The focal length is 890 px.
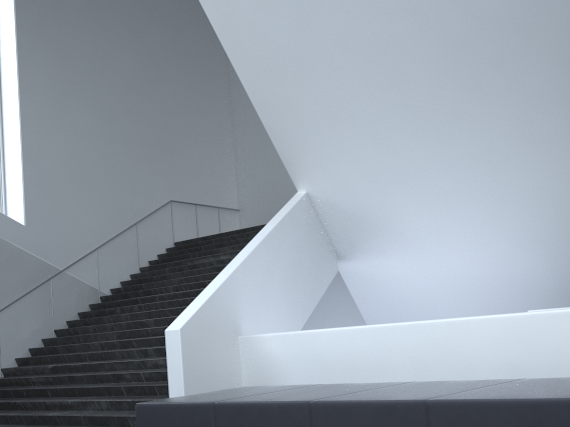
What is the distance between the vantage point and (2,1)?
63.6ft

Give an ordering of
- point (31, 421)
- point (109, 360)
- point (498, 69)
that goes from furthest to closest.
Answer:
point (109, 360) > point (31, 421) > point (498, 69)

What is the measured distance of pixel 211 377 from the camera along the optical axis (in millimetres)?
12270

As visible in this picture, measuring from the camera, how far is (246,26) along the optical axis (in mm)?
13840

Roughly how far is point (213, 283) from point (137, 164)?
32.3ft

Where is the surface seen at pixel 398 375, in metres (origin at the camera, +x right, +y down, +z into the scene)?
(1.43, 2.05, 11.17)

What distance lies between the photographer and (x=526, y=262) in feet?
48.9

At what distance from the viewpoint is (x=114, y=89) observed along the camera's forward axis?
2184cm

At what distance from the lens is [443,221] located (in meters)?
15.3

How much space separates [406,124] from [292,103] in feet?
7.31

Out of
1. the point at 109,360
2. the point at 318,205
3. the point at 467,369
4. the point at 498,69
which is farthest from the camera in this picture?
the point at 318,205

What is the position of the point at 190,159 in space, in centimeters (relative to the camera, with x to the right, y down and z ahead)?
(-256, -148, 2435)

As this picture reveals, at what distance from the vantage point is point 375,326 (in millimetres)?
11465

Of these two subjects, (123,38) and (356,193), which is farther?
(123,38)

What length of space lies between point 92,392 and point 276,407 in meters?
7.48

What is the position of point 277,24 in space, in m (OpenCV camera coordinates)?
(-0.10, -2.85, 13.36)

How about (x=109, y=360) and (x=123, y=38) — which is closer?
(x=109, y=360)

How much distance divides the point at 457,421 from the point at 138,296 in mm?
13970

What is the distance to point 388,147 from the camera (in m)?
14.4

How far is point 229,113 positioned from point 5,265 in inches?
402

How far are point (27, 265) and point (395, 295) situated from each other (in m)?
7.66

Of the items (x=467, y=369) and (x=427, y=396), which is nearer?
(x=427, y=396)

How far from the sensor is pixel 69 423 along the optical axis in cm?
1324
